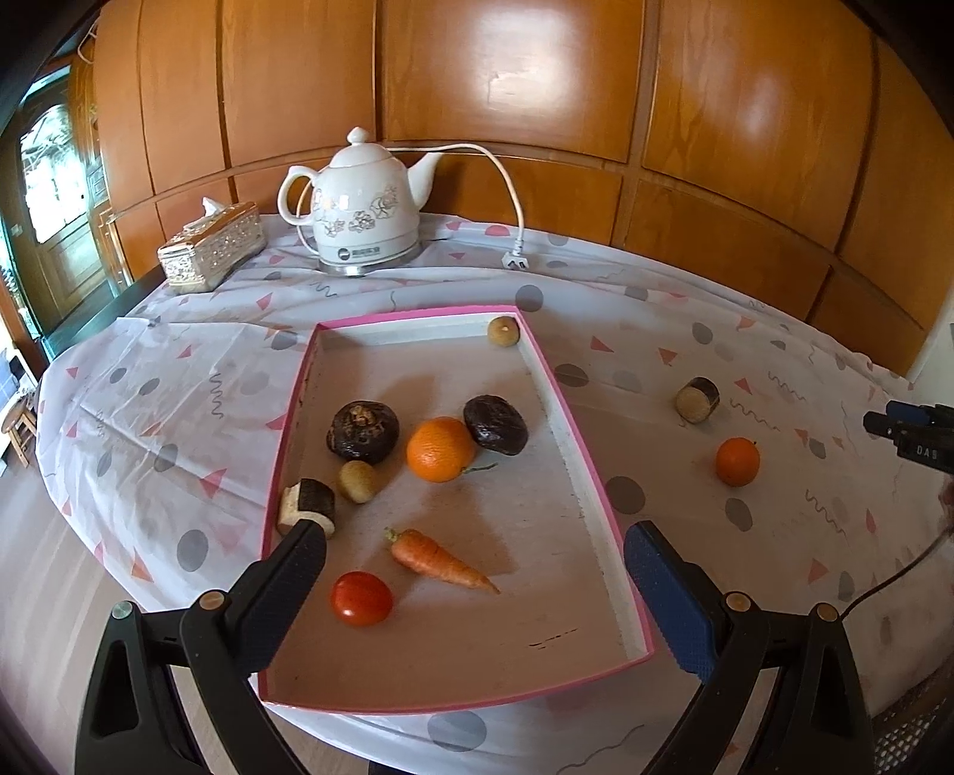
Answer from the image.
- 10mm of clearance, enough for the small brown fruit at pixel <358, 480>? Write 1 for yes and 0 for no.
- 0
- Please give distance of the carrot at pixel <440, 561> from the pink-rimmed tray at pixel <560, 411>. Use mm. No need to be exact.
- roughly 128mm
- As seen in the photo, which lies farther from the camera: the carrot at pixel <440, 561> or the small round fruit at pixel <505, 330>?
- The small round fruit, by depth.
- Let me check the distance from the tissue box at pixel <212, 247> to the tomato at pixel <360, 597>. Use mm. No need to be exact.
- The distance is about 557mm.
